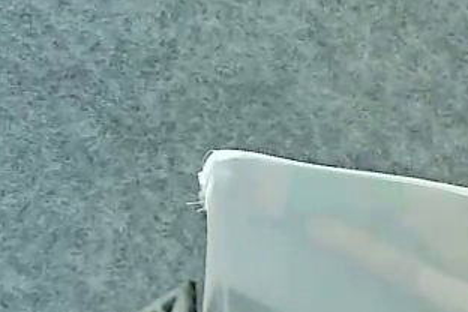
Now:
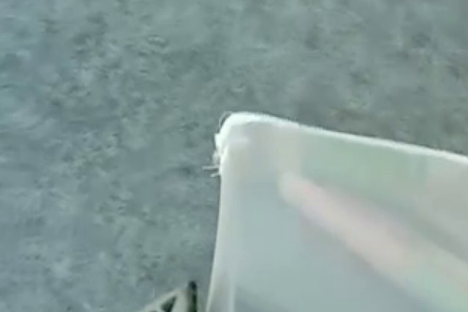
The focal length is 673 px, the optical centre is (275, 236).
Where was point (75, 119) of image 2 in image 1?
[132, 140]
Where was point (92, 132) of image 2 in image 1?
[146, 155]
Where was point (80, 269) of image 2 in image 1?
[115, 289]
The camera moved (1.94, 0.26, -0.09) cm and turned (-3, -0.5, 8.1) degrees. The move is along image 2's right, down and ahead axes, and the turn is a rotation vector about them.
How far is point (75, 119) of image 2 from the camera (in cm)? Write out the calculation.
Match in image 1: (132, 140)
Lens distortion: small
With the camera's turn undone = (132, 140) rotated by (3, 0.5, -8.1) degrees = (122, 125)
Shift in x = 122 - 75 = 47 px
Pixels from centre = 122 - 275 = -153 px
Depth = (focal length × move right - pixels from centre × move ahead) / shift = (673 × 1.94 - (-153) × (-0.09)) / 47 = (1305.62 - 13.77) / 47 = 1291.85 / 47 = 27.5 cm
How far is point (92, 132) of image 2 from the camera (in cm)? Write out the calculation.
Match in image 1: (146, 155)
Lens distortion: small
With the camera's turn undone = (146, 155) rotated by (3, 0.5, -8.1) degrees = (139, 138)
Shift in x = 139 - 92 = 47 px
Pixels from centre = 139 - 275 = -136 px
Depth = (focal length × move right - pixels from centre × move ahead) / shift = (673 × 1.94 - (-136) × (-0.09)) / 47 = (1305.62 - 12.24) / 47 = 1293.38 / 47 = 27.5 cm
